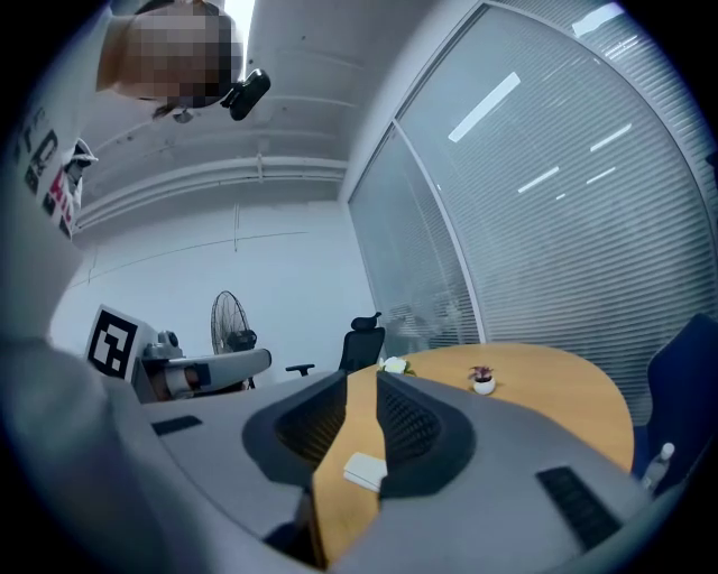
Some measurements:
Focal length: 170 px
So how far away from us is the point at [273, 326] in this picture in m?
1.62
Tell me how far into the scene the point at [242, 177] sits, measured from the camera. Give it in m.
1.48
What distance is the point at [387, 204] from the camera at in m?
1.35
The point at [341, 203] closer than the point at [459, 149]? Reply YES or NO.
NO
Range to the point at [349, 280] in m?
1.99
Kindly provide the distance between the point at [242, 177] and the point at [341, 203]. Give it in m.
1.28
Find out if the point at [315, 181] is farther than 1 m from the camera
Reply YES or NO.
YES
